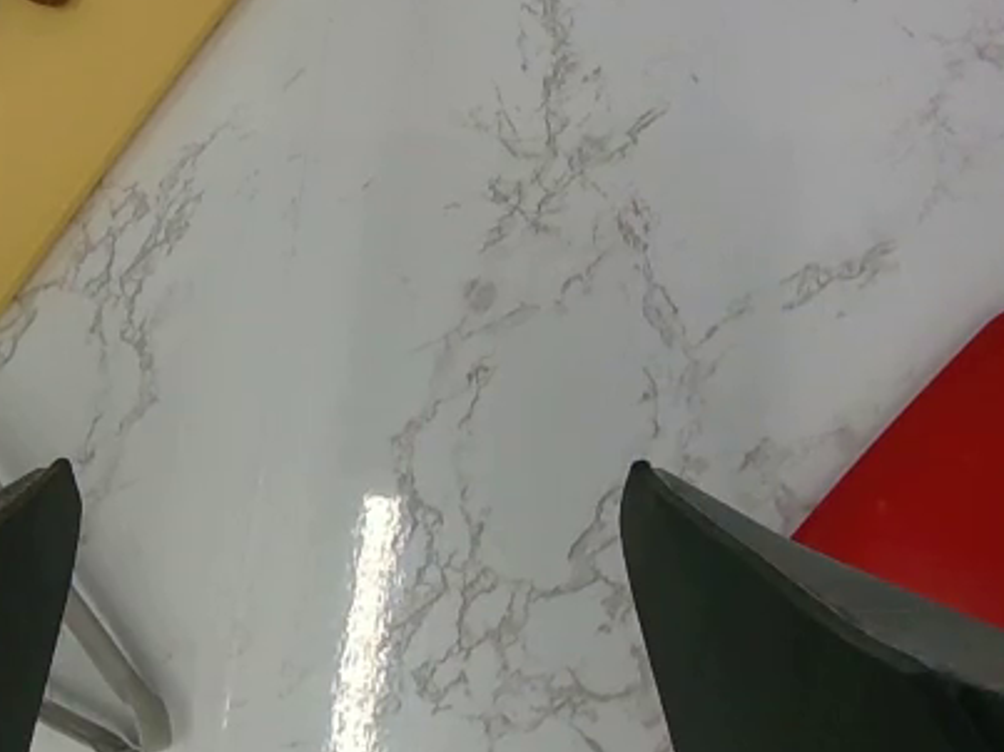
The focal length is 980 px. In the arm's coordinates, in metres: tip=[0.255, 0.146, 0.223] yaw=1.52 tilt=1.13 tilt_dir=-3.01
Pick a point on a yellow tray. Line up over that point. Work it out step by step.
Yellow tray: at (38, 103)
Where the gripper would land: (563, 545)
Offset right in the picture ≈ -0.233 m
Offset up in the picture ≈ 0.209 m
Picture right, in the arm's axes = (cos(yaw), sin(yaw)) = (cos(1.52), sin(1.52)) = (0.051, 0.999)
Picture up, in the arm's axes = (-sin(yaw), cos(yaw)) = (-0.999, 0.051)
Move = offset right × picture right + offset up × picture up = -0.233 × (0.051, 0.999) + 0.209 × (-0.999, 0.051) = (-0.221, -0.222) m
Target = tip + move = (0.255, 0.146) + (-0.221, -0.222) = (0.034, -0.076) m
Distance to move = √((-0.221)² + (-0.222)²) = 0.313 m
Lined up before moving (within 0.02 m)? 0.313 ≥ 0.02, so no
